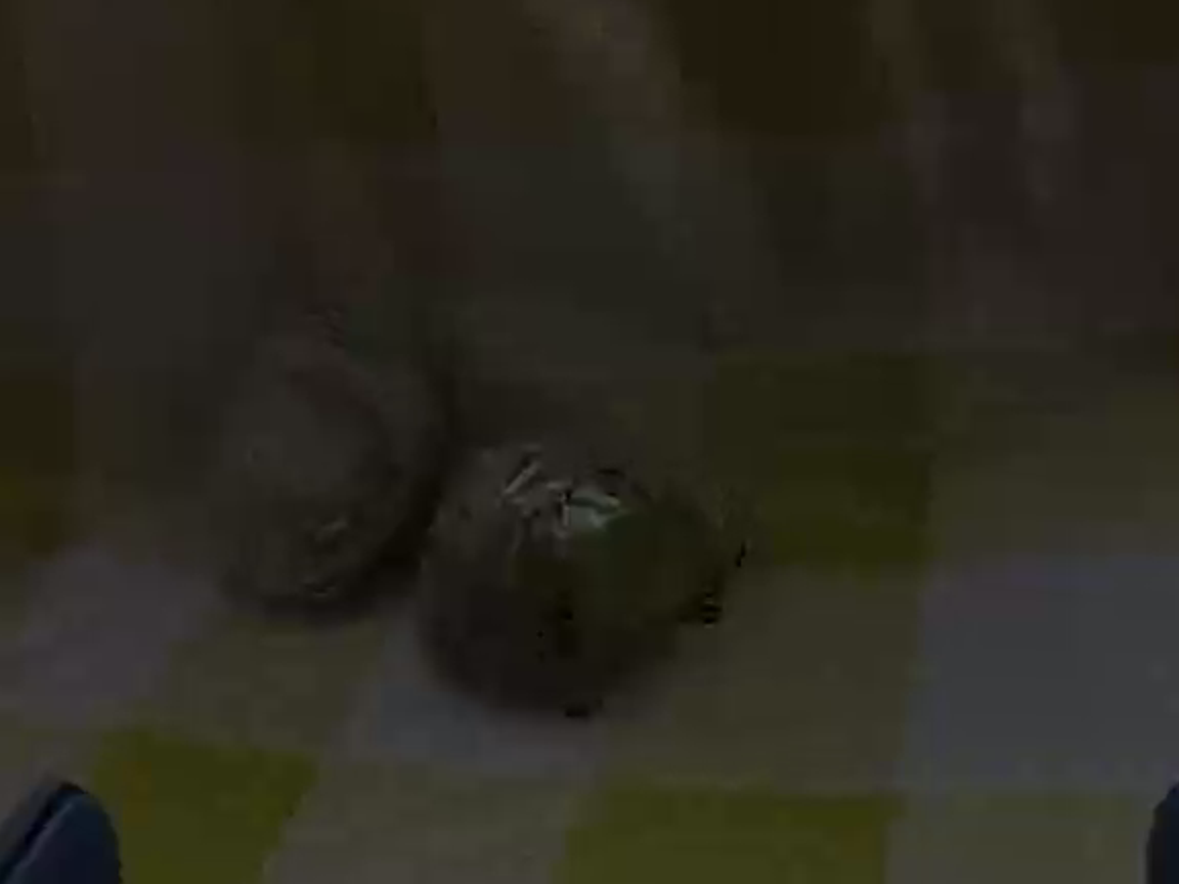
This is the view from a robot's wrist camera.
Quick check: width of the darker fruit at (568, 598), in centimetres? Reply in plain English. The darker fruit at (568, 598): about 5.3 centimetres.
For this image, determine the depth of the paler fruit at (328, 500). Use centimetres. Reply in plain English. Roughly 27.9 centimetres.
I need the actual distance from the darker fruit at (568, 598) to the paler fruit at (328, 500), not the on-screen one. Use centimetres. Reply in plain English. approx 7.4 centimetres
